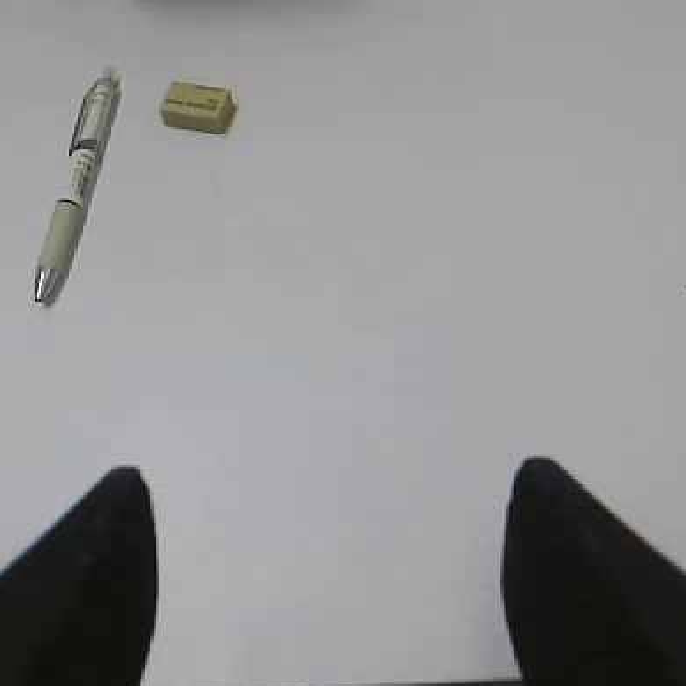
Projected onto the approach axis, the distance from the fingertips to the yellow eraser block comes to 345 mm.
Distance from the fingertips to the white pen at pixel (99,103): 376 mm.
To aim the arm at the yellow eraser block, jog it 62 mm to the left and 4 mm up.
